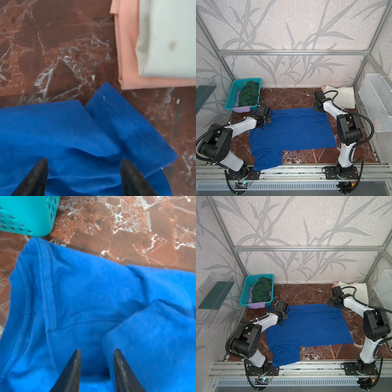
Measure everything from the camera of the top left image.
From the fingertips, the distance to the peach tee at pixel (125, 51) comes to 4 inches.
